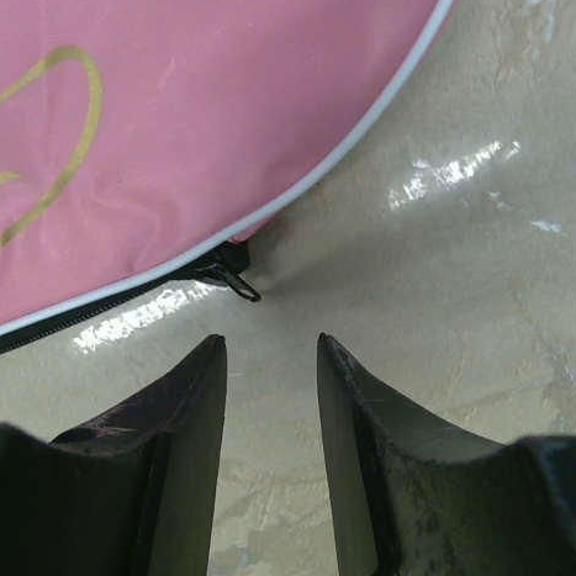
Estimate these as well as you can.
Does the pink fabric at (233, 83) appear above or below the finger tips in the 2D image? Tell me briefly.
In the 2D image, the pink fabric at (233, 83) is above the finger tips.
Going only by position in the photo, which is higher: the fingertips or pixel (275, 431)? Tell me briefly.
In the photo, the fingertips appear higher than pixel (275, 431).
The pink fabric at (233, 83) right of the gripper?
No.
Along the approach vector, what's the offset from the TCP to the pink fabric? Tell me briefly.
2.0 inches along the approach axis.
